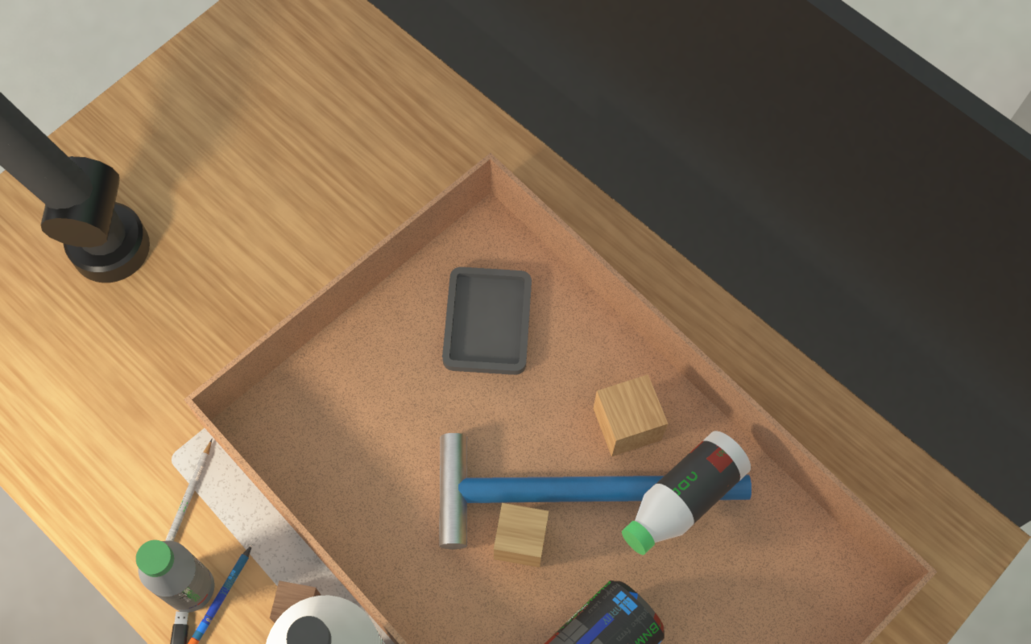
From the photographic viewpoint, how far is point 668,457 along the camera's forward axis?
1.256m

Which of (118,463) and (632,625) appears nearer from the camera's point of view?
(632,625)

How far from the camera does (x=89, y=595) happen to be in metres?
2.127

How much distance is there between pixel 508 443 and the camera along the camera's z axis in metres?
1.261

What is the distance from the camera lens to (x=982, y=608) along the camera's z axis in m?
2.131

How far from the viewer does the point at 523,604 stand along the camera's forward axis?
1198 millimetres

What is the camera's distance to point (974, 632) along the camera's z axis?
6.940 ft

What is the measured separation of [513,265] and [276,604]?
1.404 ft

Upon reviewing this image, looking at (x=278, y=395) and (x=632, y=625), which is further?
(x=278, y=395)

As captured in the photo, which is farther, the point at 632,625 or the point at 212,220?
the point at 212,220

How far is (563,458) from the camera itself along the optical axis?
125.5 cm

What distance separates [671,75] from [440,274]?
0.317 meters

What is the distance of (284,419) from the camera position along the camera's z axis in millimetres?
1268

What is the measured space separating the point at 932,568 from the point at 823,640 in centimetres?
12.5

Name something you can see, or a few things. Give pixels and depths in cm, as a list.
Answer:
- pen (188, 493): 123.3 cm
- block (630, 415): 121.6 cm

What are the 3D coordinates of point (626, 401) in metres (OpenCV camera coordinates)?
(0.108, 0.077, 1.222)

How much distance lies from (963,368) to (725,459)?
27.7cm

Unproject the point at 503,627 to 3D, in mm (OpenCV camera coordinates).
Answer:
(-11, 290, 1190)
